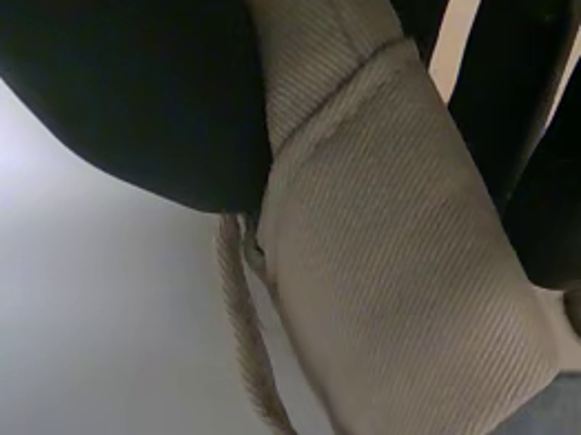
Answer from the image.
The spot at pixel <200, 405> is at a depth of 18.3 cm.
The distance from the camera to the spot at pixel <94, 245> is 19.2 cm.
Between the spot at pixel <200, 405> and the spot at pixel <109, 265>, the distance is 3.5 cm.
